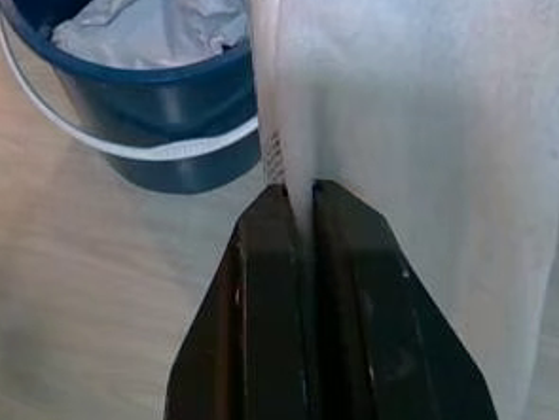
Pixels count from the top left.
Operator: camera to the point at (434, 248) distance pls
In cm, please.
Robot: 12.9 centimetres
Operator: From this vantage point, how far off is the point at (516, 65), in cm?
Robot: 12.6 centimetres
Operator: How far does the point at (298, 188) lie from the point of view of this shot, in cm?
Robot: 10.2 centimetres
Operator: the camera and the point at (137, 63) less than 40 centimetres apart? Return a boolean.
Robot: False
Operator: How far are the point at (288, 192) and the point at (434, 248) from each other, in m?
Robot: 0.038 metres
